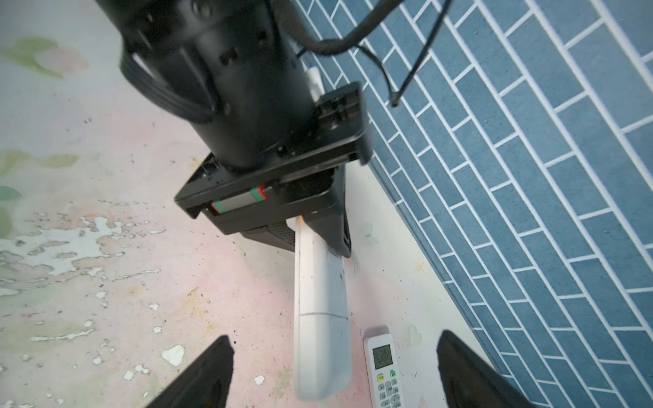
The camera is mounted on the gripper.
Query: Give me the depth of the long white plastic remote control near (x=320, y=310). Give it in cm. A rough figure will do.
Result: Roughly 12 centimeters.
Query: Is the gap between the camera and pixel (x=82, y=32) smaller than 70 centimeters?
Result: Yes.
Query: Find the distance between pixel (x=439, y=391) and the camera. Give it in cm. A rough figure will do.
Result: Roughly 42 centimeters.
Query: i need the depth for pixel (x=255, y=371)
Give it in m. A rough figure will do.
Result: Roughly 0.29 meters.
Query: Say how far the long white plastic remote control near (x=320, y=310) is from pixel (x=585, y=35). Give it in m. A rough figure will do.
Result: Roughly 0.45 meters.
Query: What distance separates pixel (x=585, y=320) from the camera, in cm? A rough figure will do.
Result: Roughly 40 centimeters.
